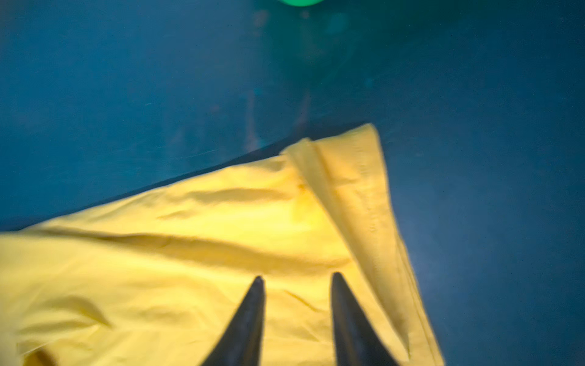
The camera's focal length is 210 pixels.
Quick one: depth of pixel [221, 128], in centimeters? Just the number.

19.3

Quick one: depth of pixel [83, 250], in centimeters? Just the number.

23.0

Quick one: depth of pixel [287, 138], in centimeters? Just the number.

18.4

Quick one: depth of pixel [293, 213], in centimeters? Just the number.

18.1

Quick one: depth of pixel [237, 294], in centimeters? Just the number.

19.8

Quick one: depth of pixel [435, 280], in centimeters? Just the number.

17.2

